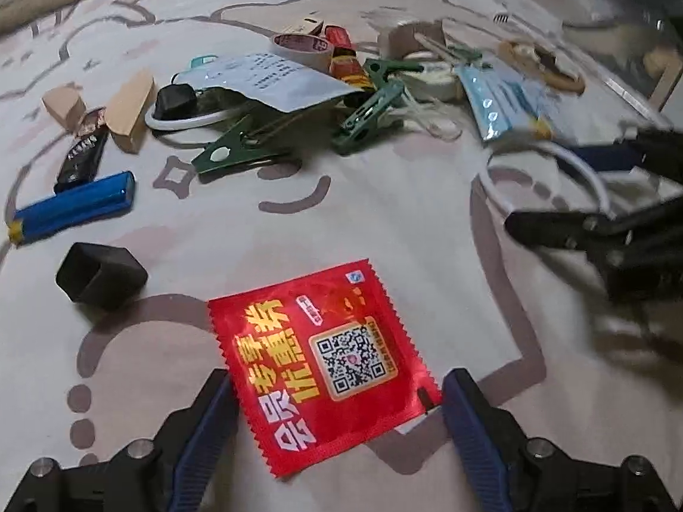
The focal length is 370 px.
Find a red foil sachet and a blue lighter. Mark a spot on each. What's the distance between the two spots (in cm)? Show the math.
Red foil sachet: pixel (325, 366), depth ≈ 12.1 cm
Blue lighter: pixel (106, 196), depth ≈ 15.7 cm
Offset across the image ≈ 13.4 cm
Depth offset = 15.7 − 12.1 = 3.6 cm
Straight-line distance = √(offset across the image² + depth offset²) = √(13.4² + 3.6²) = 13.9 cm
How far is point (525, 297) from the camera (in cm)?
14.3
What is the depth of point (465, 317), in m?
0.14
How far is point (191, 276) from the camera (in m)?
0.14
